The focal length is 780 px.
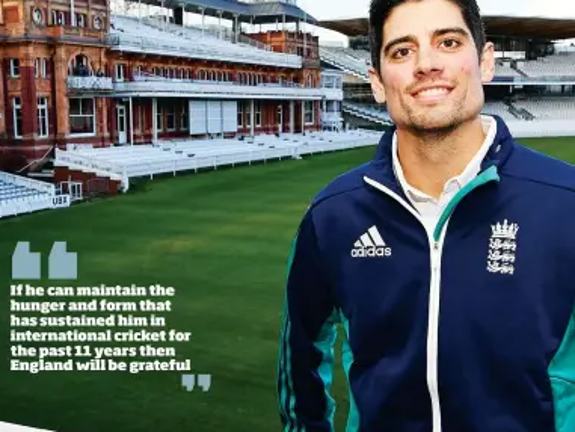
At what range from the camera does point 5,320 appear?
4.31 m

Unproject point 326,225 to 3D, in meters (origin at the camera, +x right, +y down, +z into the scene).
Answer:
(0.05, 0.01, 1.01)

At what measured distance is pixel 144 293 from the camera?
4731mm

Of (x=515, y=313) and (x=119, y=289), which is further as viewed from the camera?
(x=119, y=289)

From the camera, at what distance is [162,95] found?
448 inches

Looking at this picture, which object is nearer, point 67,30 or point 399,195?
point 399,195

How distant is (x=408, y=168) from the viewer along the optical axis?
3.17 feet

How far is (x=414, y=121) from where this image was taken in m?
0.91

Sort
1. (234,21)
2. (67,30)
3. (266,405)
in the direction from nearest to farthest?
1. (266,405)
2. (67,30)
3. (234,21)

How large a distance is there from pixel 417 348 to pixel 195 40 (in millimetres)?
13150

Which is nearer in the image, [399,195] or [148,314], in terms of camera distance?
[399,195]

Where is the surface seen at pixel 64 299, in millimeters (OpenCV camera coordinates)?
(-1082, 407, 3926)

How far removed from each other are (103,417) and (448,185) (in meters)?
2.68

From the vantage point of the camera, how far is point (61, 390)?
3.54 metres

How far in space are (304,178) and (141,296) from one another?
13.1ft

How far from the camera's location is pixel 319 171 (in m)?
8.05

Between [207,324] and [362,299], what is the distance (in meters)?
3.36

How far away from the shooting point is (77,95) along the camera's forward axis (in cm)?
939

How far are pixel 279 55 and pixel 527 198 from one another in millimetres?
12402

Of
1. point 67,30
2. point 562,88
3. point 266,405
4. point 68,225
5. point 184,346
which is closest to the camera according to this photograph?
point 266,405

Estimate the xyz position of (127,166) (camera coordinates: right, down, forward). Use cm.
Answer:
(-169, -52, 847)

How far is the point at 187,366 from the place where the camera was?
12.1ft

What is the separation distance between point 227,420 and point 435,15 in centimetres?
255
